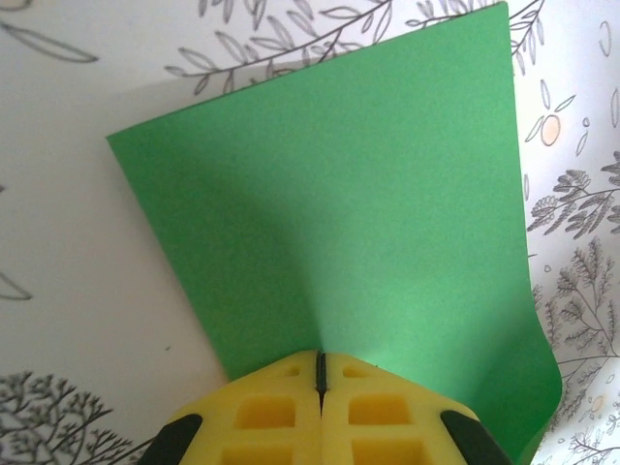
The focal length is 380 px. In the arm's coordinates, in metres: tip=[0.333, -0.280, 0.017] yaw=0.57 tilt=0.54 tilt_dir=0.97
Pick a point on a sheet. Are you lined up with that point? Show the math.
Sheet: at (358, 223)
Spot straight below the gripper: (318, 368)
Gap right in the image ≈ 0.010 m
Gap up in the image ≈ 0.036 m
Image right, in the arm's axes = (cos(yaw), sin(yaw)) = (cos(0.57), sin(0.57)) = (0.842, 0.540)
Image up, in the arm's axes = (-sin(yaw), cos(yaw)) = (-0.540, 0.842)
Move = gap right × image right + gap up × image up = 0.010 × (0.842, 0.540) + 0.036 × (-0.540, 0.842) = (-0.011, 0.036) m
Goal = tip + move = (0.333, -0.280) + (-0.011, 0.036) = (0.322, -0.244) m
Distance to move = √((-0.011)² + 0.036²) = 0.038 m
Lined up (within 0.02 m)? 0.038 ≥ 0.02, so no
